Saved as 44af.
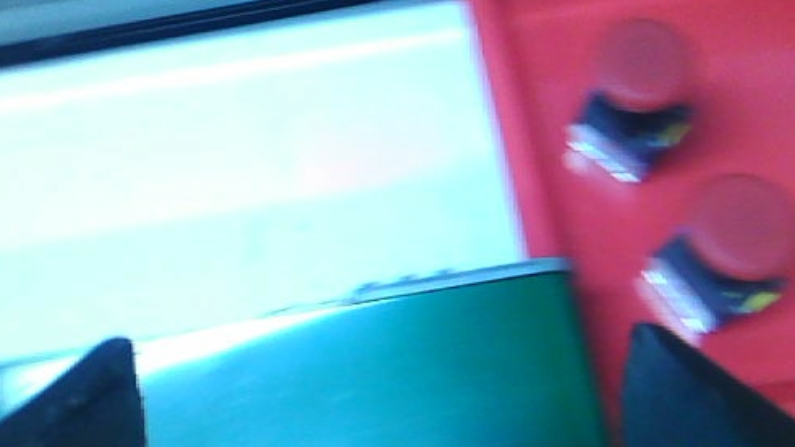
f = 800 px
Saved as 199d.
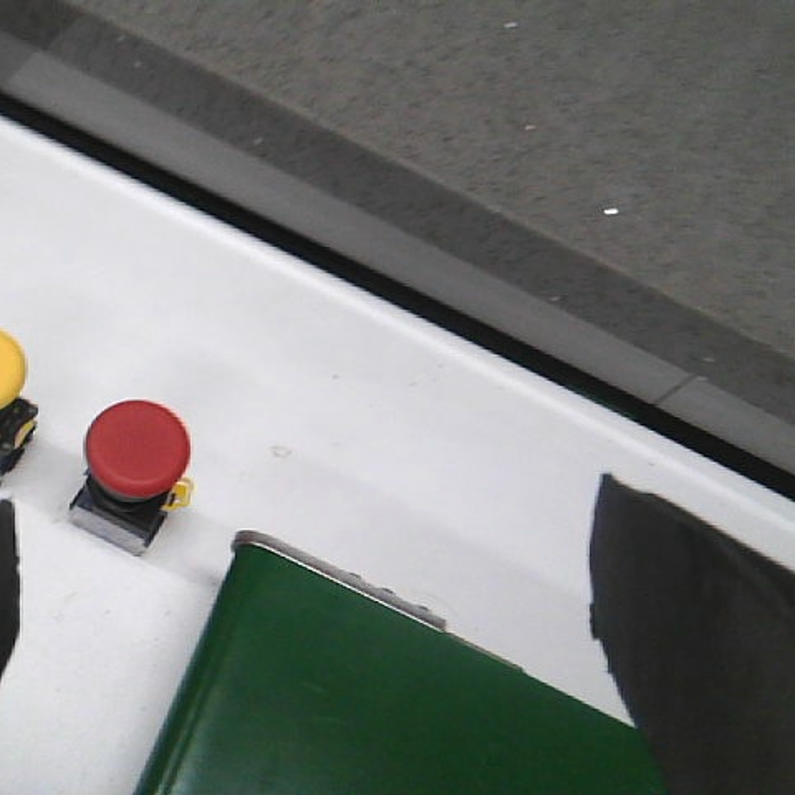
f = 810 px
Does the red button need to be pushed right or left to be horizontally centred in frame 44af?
left
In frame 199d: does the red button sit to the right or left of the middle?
left
